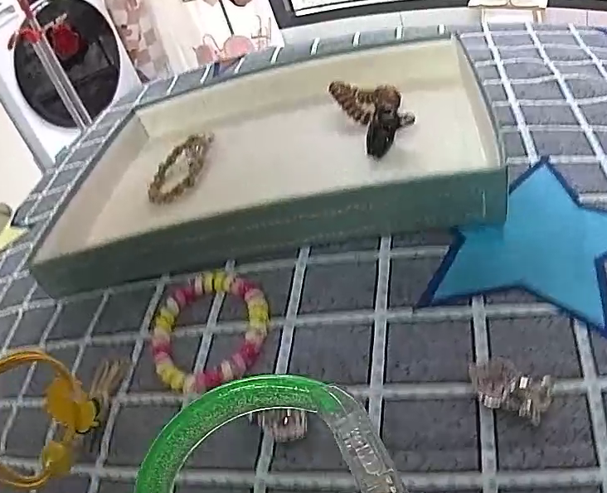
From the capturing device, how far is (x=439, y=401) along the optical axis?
0.181 metres

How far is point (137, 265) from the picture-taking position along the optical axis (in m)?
0.288

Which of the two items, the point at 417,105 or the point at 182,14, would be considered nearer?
the point at 417,105

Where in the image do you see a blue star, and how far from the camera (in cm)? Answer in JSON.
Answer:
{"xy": [542, 247], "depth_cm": 22.5}

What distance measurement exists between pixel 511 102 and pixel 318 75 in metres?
0.154

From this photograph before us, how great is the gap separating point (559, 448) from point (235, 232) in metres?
0.185

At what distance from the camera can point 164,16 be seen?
72.91 inches

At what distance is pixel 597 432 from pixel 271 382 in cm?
11.8

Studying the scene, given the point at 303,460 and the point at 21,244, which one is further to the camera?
the point at 21,244

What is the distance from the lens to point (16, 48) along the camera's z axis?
4.373 ft

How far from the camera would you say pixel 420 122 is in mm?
335

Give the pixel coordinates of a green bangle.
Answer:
(169, 477)

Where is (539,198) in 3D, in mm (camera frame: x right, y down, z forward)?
(123, -31, 252)

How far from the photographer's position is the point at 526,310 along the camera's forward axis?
0.661 ft

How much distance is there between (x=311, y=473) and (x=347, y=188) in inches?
5.11

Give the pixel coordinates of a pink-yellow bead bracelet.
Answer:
(211, 331)

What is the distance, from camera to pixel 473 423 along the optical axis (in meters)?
0.170

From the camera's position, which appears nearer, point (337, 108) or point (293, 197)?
point (293, 197)

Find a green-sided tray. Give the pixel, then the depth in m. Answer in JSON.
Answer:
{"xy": [266, 230], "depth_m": 0.262}

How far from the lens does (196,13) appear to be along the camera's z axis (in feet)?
6.164

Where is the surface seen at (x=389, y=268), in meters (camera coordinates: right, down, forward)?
(0.041, 0.010, 0.242)
